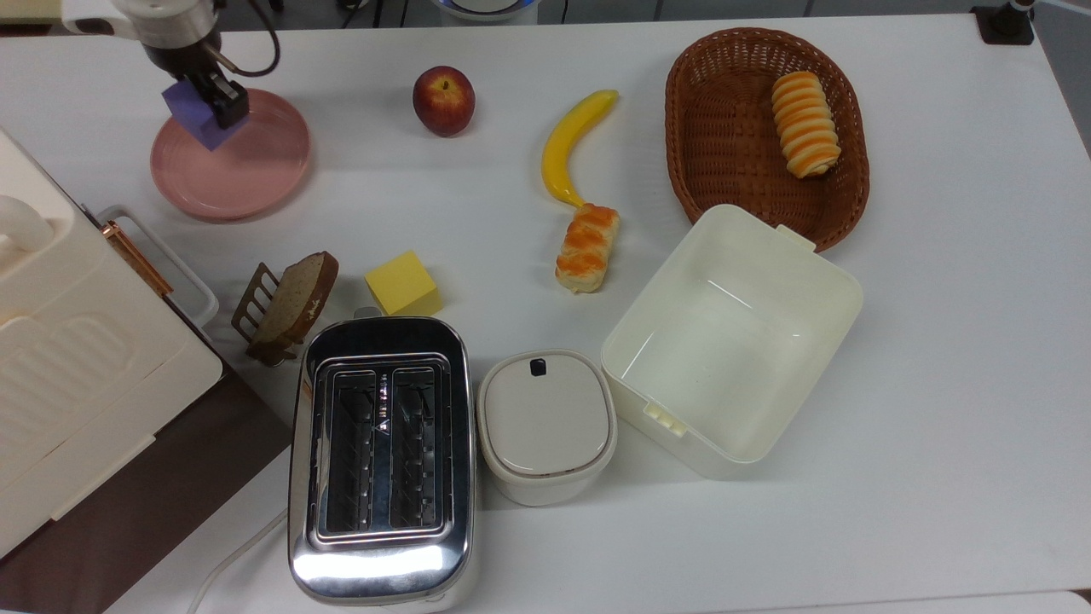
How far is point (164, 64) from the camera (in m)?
0.75
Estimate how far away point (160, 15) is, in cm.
67.1
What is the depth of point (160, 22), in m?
0.68
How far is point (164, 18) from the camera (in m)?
0.67
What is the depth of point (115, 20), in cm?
68.0
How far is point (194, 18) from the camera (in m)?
0.69
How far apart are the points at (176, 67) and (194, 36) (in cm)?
5.7
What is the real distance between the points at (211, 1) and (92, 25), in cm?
10.5
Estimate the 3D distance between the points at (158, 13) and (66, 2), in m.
0.09
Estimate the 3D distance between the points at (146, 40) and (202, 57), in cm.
5.9
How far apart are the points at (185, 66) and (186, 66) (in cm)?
0.2
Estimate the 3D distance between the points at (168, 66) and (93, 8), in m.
0.09
